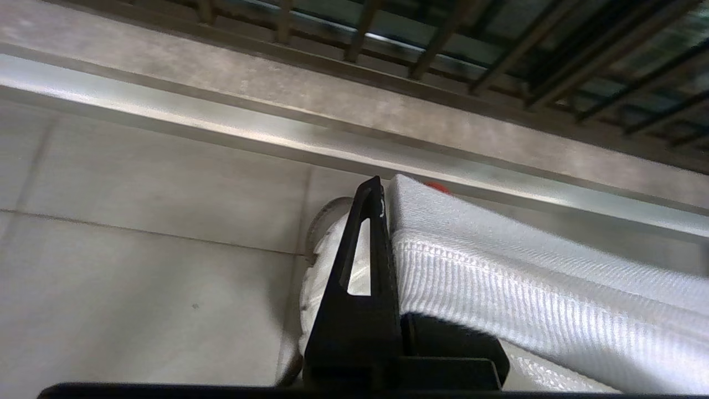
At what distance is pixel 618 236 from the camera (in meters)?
1.189

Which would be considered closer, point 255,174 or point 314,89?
point 314,89

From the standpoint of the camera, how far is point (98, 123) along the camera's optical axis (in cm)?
84.3

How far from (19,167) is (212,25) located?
54.8cm

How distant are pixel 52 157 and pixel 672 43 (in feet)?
4.045

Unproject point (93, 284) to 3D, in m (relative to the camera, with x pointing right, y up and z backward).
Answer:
(-0.558, -0.170, -0.759)

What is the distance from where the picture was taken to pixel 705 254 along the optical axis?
1.268 m

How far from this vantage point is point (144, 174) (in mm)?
846

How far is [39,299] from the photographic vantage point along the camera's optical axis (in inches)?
28.57

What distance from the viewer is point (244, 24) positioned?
0.660 meters

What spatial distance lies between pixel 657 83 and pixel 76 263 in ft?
3.921

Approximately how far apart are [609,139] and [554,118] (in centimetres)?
16.0

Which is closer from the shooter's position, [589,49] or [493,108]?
[589,49]

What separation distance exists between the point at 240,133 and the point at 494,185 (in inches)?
27.14

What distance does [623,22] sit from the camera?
0.567m

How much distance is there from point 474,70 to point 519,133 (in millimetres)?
181

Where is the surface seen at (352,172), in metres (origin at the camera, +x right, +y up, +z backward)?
(-0.008, 0.089, -0.993)

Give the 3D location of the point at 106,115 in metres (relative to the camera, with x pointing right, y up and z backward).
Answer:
(-0.580, 0.208, -0.830)

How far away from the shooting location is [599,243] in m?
1.165

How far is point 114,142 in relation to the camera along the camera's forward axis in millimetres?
843

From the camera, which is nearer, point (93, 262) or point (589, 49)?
point (589, 49)
